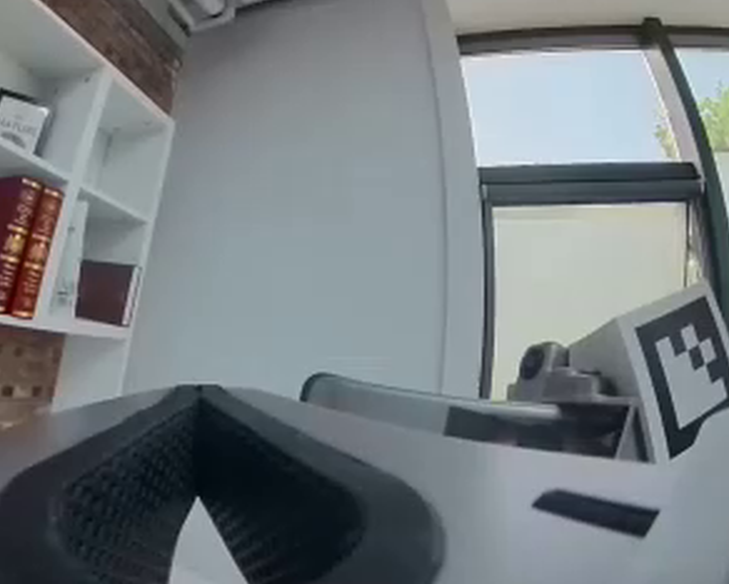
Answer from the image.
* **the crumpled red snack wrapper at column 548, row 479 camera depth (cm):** not in the image
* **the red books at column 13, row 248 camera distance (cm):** 47
